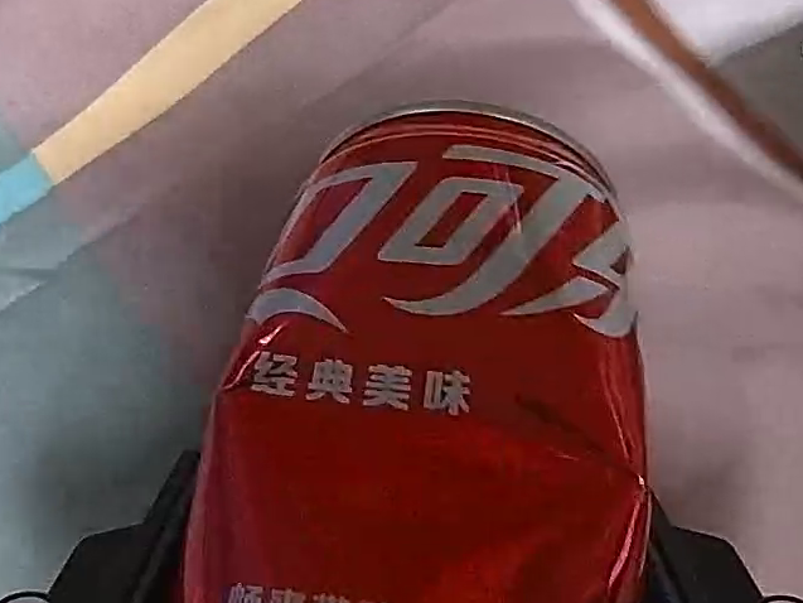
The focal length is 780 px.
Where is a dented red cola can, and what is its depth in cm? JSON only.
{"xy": [436, 416], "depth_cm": 8.6}
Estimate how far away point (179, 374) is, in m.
0.153
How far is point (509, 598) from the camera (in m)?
0.075
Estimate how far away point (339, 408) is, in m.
0.087
